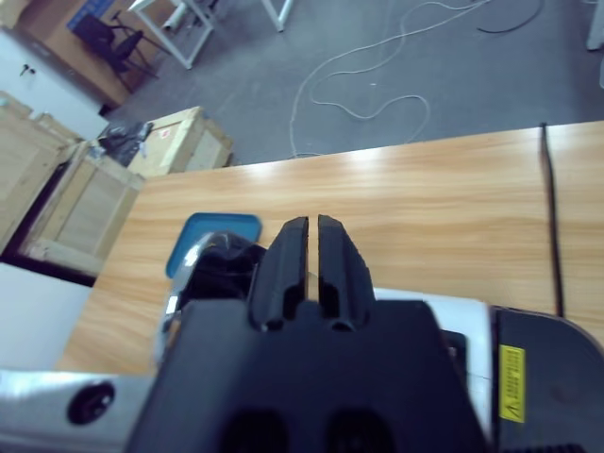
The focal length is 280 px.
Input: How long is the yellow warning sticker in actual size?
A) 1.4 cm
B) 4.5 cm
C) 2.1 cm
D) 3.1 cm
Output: B
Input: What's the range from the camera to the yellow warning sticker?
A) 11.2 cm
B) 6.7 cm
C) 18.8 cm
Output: C
